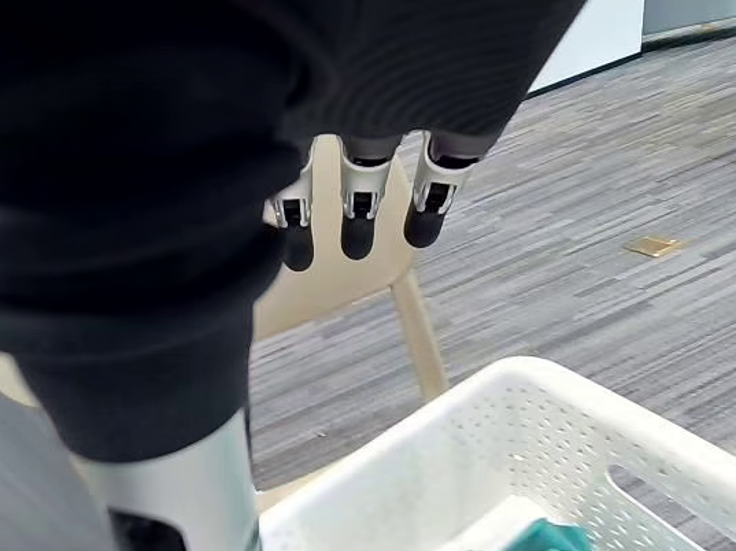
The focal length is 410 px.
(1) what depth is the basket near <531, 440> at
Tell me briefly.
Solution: Roughly 31.0 centimeters.
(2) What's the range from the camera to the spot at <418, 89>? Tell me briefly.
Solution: Depth: 6.3 centimeters.
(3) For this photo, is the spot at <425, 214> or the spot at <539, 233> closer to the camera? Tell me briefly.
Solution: It looks like the spot at <425, 214> is nearer.
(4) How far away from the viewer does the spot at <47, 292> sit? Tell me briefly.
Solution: Maybe 4.9 centimeters.
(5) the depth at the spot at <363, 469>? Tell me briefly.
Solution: Approximately 29.1 centimeters.
